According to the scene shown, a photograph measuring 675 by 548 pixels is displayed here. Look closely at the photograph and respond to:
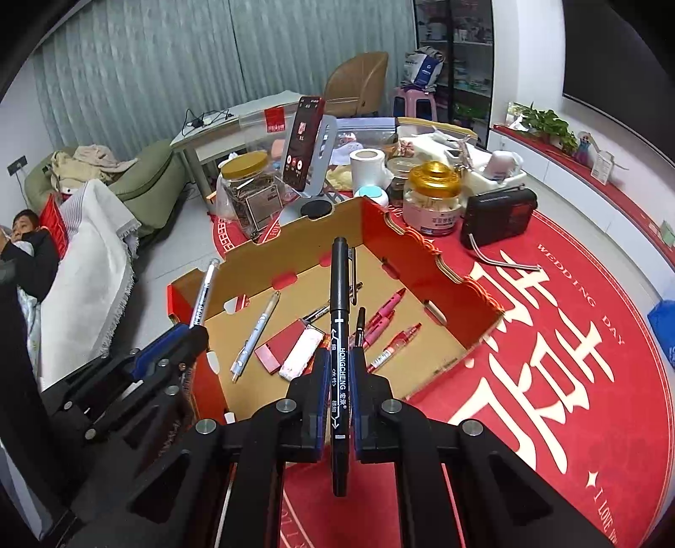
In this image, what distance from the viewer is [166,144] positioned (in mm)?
1387

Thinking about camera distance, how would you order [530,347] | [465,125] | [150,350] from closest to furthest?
[150,350]
[530,347]
[465,125]

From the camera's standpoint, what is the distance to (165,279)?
3.559 feet

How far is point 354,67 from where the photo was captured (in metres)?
1.301

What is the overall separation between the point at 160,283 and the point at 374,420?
53.07 inches

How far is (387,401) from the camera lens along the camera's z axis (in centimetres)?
8.2

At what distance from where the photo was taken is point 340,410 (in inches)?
4.08

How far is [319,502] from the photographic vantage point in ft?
0.614

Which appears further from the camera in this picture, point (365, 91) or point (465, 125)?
point (465, 125)

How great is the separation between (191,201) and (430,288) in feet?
6.137

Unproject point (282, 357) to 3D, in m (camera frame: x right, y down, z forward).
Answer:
(-0.064, 0.077, 0.277)

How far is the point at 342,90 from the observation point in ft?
4.582

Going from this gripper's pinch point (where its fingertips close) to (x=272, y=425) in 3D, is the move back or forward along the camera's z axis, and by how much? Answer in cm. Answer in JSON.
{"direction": "back", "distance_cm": 6.0}

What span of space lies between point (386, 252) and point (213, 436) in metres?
0.323

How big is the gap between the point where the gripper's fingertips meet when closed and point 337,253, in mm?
59

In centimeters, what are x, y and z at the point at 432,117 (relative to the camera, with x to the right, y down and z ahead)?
(82.3, -151.8, 184.2)

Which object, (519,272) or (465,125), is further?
(465,125)

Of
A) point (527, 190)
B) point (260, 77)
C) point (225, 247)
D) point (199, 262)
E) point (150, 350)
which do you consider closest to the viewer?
point (150, 350)

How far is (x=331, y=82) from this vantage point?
1414 millimetres

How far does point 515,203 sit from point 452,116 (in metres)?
2.054

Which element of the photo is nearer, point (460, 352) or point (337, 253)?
point (337, 253)

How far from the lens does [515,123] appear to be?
1266 millimetres

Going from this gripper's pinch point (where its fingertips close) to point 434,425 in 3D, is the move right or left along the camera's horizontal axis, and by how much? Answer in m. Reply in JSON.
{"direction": "right", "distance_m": 0.030}

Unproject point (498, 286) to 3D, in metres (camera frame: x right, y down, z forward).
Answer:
(0.232, -0.003, 0.330)

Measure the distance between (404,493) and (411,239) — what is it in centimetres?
27.4

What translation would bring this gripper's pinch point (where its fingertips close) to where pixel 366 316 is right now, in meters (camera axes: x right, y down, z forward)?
(0.032, -0.002, 0.191)

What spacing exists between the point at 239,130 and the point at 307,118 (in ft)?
3.125
